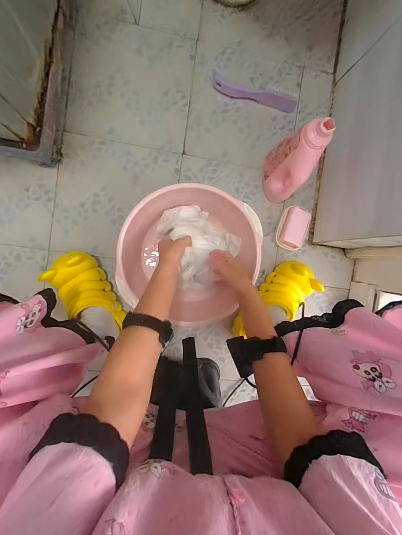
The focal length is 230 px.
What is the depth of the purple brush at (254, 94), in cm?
60.7
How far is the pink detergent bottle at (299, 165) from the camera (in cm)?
52.9
